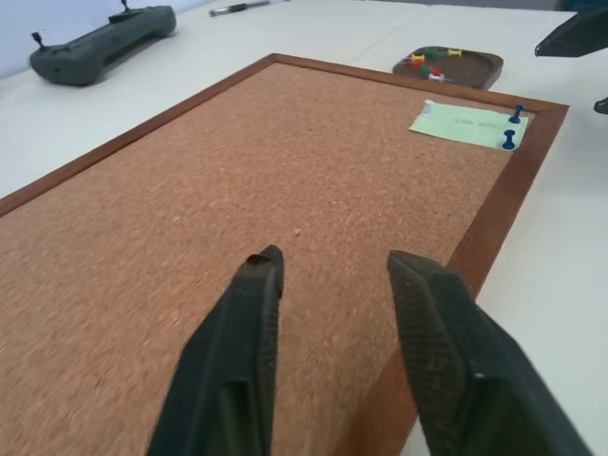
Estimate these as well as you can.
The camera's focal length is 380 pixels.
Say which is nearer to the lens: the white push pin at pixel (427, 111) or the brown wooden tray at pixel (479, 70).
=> The white push pin
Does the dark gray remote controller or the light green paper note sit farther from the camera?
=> The dark gray remote controller
